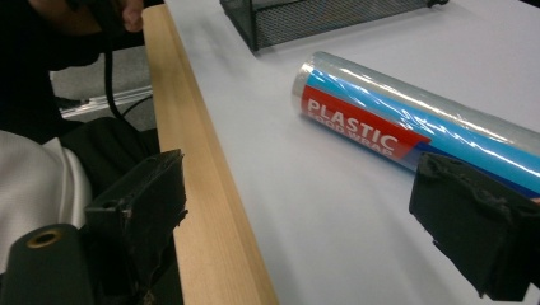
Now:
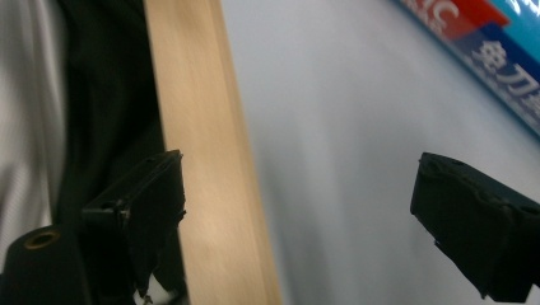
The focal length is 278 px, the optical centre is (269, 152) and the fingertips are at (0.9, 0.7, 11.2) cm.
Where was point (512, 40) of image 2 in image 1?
[439, 149]
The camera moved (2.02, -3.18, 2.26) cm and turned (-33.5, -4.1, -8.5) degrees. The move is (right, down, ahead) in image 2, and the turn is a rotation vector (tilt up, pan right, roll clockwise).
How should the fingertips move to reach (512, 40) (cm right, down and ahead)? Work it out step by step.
Same point in image 1: (439, 149)
Lens distortion: small
Corrected for the turn = (439, 149) rotated by (33.5, 4.1, 8.5) degrees = (514, -4)
Disparity in y = -4 - 40 = -44 px
Pixels from centre = -4 - 152 = -156 px
Depth = (focal length * move down - pixels from centre * move ahead) / disparity = (278 * (-3.18) - (-156) * 2.26) / (-44) = (-884.04 - (-352.56)) / (-44) = -531.48 / (-44) = 12.1 cm
Right of the camera = (x - centre x) * depth / focal length = (512 - 269) * 12.1 / 278 = 10.6 cm
Down from the camera = (y - centre y) * depth / focal length = (40 - 152) * 12.1 / 278 = -4.9 cm
From the fingertips = (right, down, depth) - fingertips = (10.6, -4.9, 12.1) - (0.9, 0.7, 11.2) = (9.7, -5.6, 0.9) cm
Would the fingertips close on that exact spot? no
